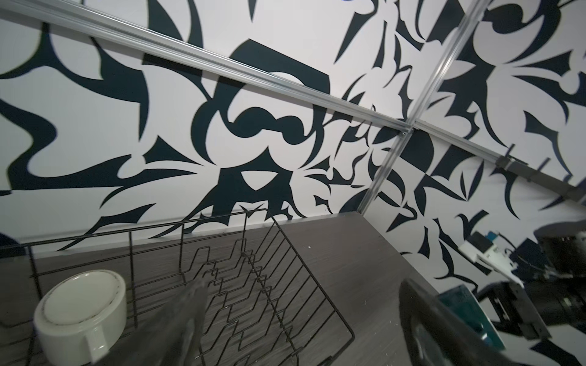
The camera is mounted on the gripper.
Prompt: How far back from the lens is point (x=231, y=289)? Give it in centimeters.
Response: about 45.7 centimeters

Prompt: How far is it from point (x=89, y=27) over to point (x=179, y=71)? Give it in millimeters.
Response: about 121 millimeters

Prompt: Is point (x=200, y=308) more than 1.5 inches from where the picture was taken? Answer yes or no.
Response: yes

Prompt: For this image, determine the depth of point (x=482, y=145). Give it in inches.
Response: about 27.2 inches

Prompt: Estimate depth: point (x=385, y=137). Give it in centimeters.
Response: about 85.0 centimeters

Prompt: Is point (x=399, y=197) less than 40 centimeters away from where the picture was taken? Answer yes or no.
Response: no

